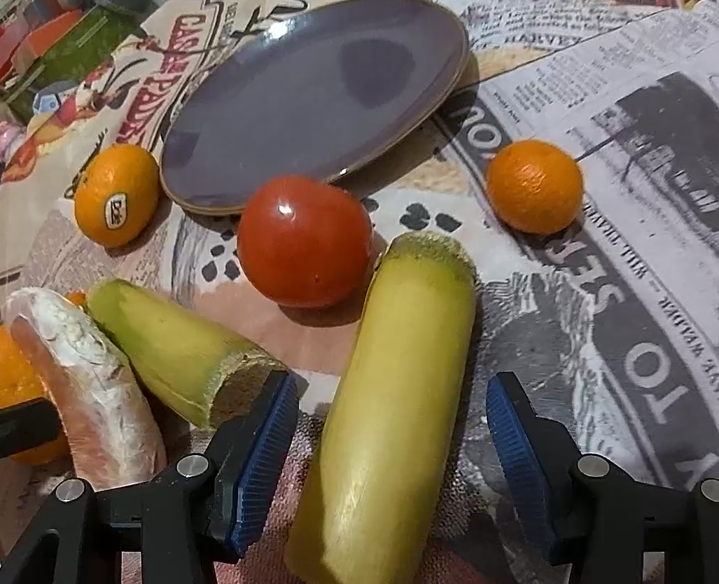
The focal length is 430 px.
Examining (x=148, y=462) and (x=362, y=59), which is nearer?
(x=148, y=462)

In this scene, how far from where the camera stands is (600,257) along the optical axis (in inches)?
5.57

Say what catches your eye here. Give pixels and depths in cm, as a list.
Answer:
- plate [262,107]: 24.9 cm
- red tomato [303,241]: 13.6 cm
- small mandarin [535,185]: 13.8 cm

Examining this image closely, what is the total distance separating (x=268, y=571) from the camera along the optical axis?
4.50 inches

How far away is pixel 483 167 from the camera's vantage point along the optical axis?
0.18 metres

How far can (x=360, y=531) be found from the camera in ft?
0.31

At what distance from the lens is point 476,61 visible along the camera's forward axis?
8.30 inches

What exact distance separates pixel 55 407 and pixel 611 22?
1.165ft

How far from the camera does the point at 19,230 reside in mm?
316

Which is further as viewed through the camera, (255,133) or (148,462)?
(255,133)

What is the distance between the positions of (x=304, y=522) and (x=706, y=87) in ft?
0.86

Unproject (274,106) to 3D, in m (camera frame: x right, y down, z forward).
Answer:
(-0.053, -0.112, 0.245)

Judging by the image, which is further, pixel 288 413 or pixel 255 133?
pixel 255 133

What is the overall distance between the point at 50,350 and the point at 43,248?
19.1 centimetres

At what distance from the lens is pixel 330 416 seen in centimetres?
11.8

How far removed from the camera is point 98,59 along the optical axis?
3.783 ft

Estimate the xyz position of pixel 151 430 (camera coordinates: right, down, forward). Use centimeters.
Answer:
(-7.4, 4.9, 13.6)
